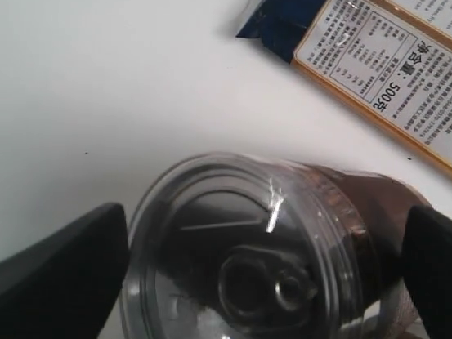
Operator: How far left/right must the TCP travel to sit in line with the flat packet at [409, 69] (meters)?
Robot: 0.074 meters to the right
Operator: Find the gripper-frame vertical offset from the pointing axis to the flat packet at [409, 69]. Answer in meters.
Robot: 0.037 meters up
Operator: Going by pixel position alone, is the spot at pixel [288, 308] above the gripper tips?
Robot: no
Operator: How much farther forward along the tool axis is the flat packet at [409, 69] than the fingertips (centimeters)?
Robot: 10.2 centimeters
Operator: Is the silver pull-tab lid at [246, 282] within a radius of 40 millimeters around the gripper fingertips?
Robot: yes
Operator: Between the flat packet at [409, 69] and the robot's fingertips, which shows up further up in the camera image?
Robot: the flat packet at [409, 69]
